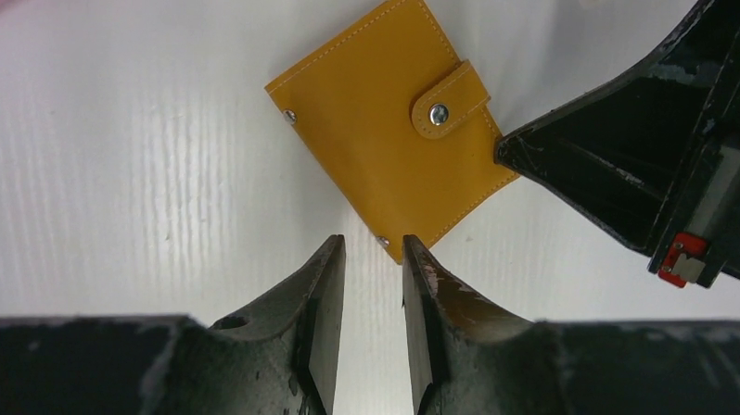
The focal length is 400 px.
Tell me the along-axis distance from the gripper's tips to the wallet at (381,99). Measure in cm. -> 6.6 centimetres
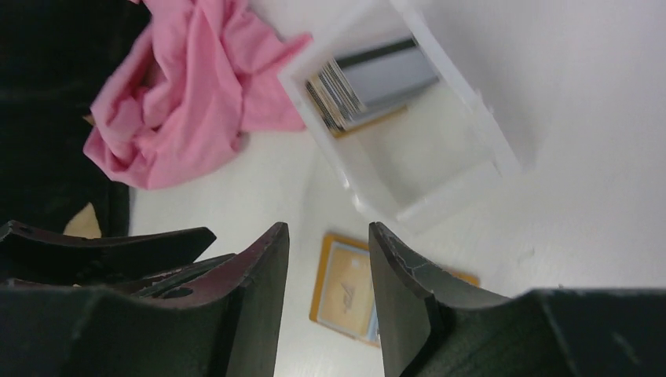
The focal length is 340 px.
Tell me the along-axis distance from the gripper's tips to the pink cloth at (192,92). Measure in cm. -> 24.8 centimetres
